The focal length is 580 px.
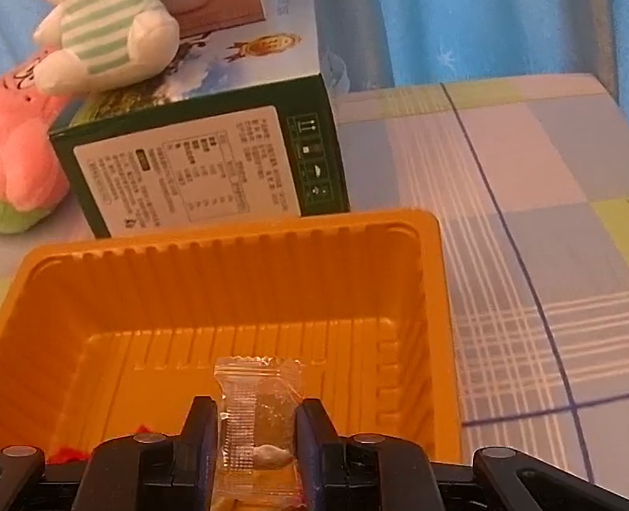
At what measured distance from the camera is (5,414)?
0.313 metres

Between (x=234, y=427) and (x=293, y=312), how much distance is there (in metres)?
0.242

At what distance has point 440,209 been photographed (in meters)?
0.450

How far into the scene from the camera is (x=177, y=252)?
356 mm

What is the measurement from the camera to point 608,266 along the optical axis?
37.3 centimetres

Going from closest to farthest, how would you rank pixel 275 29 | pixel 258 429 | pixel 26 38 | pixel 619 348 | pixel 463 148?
1. pixel 258 429
2. pixel 619 348
3. pixel 275 29
4. pixel 463 148
5. pixel 26 38

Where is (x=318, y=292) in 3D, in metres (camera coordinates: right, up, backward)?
(0.002, -0.023, -0.362)

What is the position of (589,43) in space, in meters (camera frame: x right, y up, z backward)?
(0.298, 0.225, -0.558)

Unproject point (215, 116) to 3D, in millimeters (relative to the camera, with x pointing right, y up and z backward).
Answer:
(-66, 94, -389)

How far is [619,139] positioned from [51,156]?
499 mm

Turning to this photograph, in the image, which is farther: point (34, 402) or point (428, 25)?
point (428, 25)

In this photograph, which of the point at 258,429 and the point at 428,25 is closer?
the point at 258,429

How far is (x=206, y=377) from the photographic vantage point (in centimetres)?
36.0

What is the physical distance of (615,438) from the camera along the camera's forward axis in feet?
0.928

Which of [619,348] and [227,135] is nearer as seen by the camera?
[619,348]

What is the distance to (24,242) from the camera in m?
0.519

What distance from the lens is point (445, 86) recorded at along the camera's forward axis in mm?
604

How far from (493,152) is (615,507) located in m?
0.457

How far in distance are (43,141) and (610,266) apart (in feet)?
1.499

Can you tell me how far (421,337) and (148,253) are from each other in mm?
175

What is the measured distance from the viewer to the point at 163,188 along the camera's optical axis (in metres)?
0.424

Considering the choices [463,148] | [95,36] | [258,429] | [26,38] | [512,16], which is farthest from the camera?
[26,38]

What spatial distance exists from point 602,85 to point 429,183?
0.884ft
